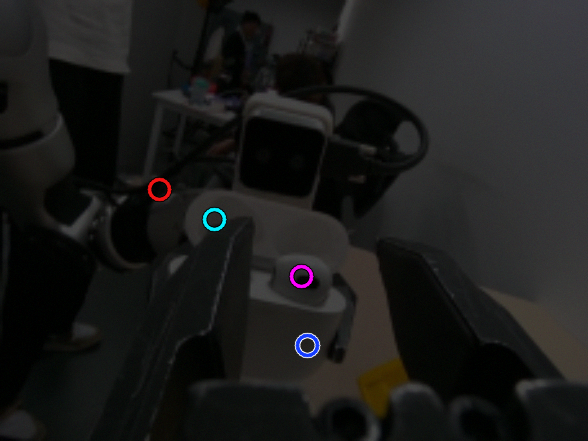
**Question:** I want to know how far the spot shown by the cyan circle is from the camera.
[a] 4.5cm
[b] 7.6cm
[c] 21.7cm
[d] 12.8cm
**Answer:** [d] 12.8cm

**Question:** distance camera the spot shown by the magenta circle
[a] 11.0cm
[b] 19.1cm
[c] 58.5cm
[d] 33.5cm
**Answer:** [a] 11.0cm

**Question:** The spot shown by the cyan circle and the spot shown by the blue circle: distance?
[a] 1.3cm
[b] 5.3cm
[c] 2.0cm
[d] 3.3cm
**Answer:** [b] 5.3cm

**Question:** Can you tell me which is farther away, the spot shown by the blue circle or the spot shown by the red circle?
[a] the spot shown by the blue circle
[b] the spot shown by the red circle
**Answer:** [b] the spot shown by the red circle

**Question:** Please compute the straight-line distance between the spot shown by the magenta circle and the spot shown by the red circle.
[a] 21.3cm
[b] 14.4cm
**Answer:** [a] 21.3cm

